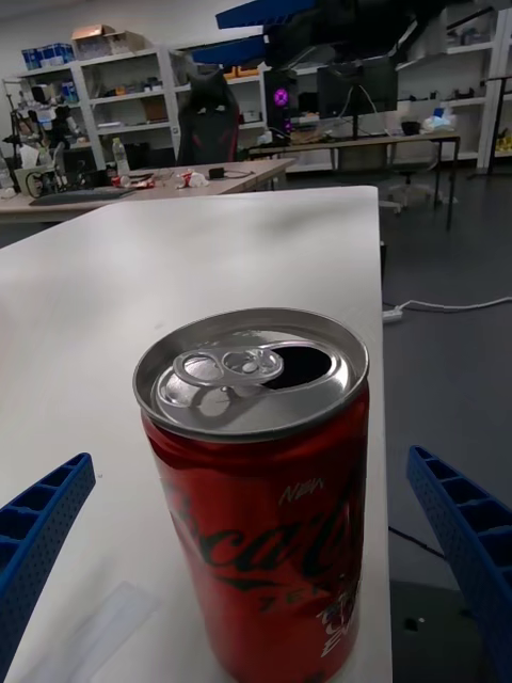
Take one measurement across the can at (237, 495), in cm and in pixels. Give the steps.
Physical size: about 4.6 cm
Endpoints: (165, 495), (364, 495)
Apparent size = 364 - 165 = 199 px
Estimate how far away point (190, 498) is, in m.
0.09
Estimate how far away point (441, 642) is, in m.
0.73
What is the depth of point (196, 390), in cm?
9.0
